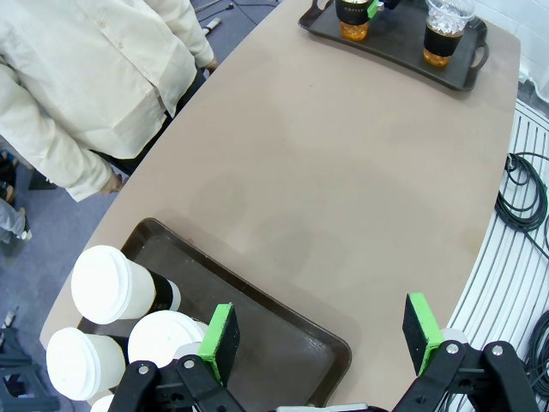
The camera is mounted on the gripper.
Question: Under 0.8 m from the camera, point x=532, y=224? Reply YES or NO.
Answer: YES

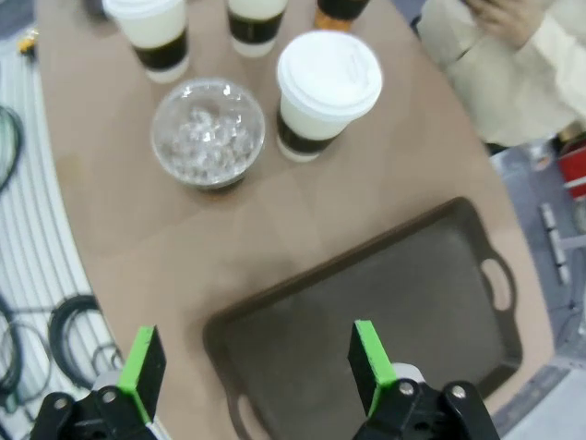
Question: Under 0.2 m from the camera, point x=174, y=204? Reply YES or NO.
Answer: NO

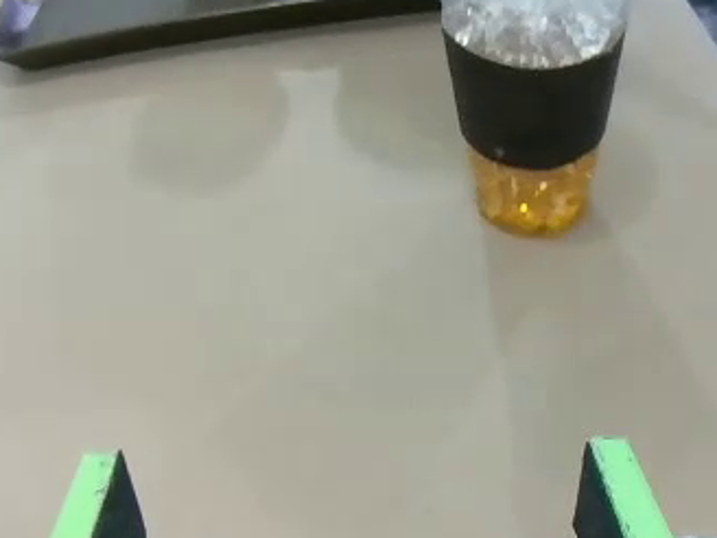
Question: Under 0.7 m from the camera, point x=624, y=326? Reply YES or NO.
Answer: YES

